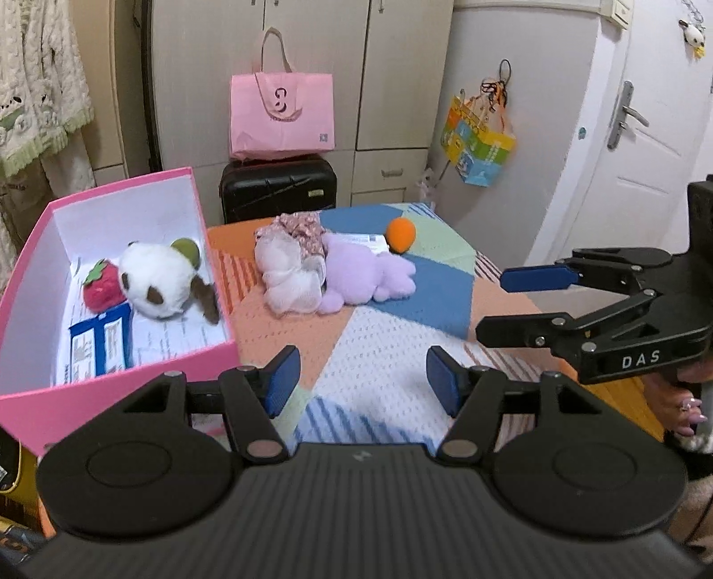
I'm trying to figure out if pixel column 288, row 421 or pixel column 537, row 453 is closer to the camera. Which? Pixel column 537, row 453.
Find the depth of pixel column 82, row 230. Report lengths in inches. 12 in.
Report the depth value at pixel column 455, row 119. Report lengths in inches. 39 in.
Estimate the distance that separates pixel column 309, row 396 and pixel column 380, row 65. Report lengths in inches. 44 in.
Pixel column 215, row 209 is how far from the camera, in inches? 43 in.
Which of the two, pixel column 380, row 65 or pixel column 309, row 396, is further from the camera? Pixel column 380, row 65.
